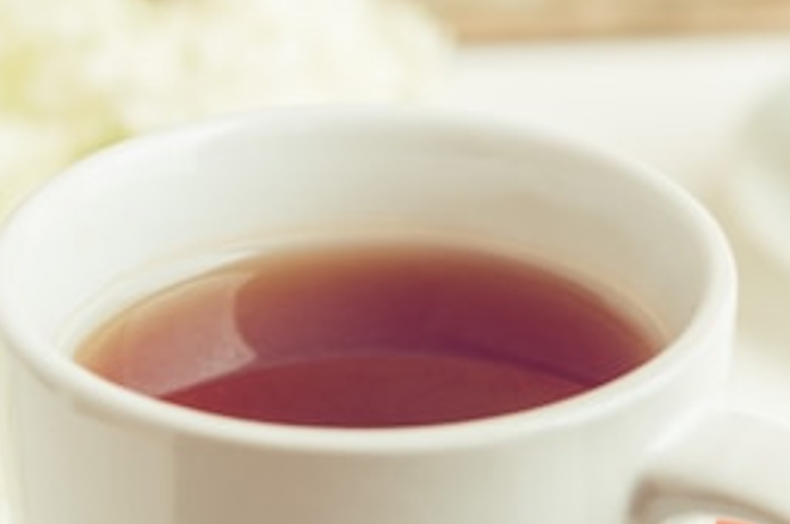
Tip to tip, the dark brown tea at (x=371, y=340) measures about 3 inches.
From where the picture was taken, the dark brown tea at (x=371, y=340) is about 23 inches away.
